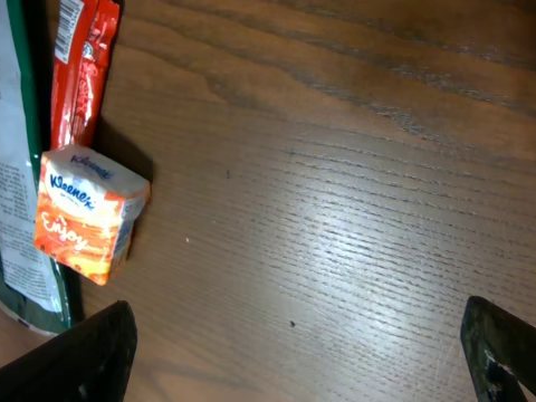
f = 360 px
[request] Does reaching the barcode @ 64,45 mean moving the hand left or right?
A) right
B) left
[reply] B) left
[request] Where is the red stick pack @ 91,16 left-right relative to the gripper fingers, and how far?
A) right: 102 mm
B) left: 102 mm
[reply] B) left: 102 mm
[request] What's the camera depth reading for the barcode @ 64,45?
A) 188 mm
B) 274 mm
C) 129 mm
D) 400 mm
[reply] A) 188 mm
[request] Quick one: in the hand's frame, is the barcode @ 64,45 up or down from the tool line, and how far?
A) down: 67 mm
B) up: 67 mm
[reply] B) up: 67 mm
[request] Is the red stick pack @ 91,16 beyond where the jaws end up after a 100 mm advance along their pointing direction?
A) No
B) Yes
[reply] B) Yes
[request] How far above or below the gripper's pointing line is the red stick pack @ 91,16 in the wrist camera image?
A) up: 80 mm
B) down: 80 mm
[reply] A) up: 80 mm
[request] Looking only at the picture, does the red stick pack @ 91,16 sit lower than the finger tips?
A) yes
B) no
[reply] B) no
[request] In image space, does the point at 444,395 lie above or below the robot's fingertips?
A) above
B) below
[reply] B) below
